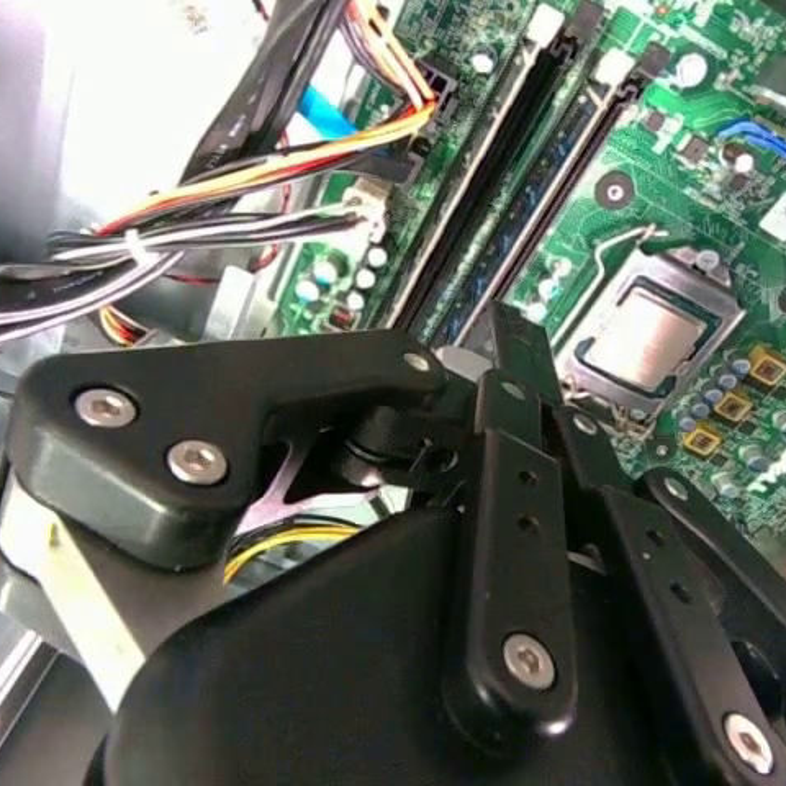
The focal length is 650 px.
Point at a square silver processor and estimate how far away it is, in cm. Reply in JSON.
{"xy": [647, 339], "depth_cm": 22.3}
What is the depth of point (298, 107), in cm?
15.3
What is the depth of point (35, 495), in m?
0.07
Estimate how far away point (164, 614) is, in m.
0.07
